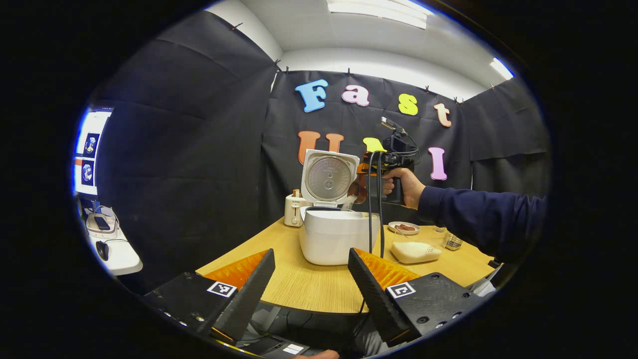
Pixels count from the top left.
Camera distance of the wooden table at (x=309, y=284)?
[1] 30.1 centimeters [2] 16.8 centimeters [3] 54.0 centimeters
1
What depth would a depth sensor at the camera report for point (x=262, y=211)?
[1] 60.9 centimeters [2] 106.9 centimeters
2
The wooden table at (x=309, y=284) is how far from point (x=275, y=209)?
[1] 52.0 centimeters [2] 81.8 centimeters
2
